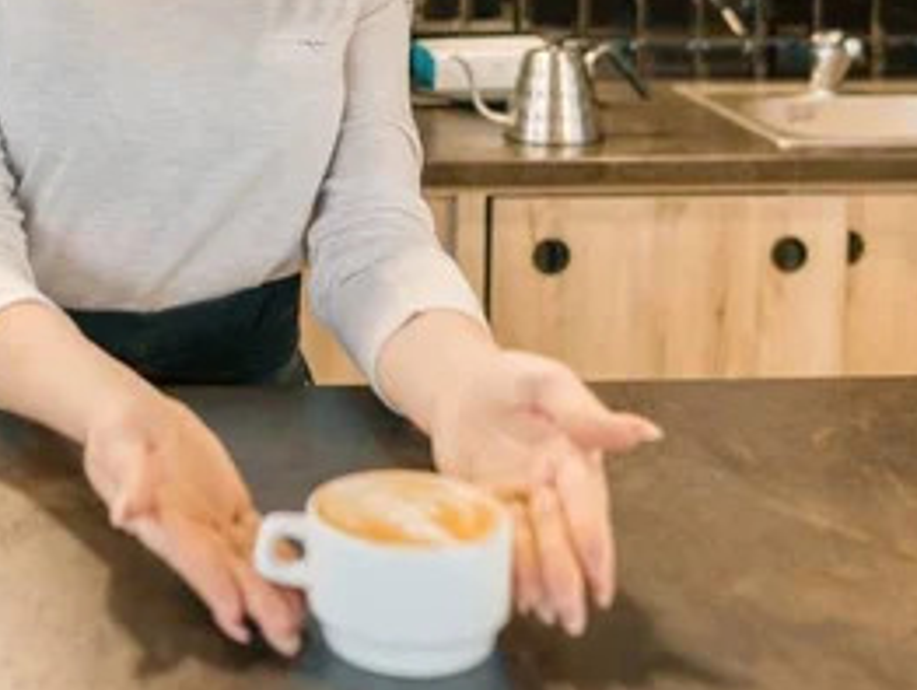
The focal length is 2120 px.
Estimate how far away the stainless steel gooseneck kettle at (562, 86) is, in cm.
274.2
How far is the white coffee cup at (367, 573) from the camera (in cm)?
93.0
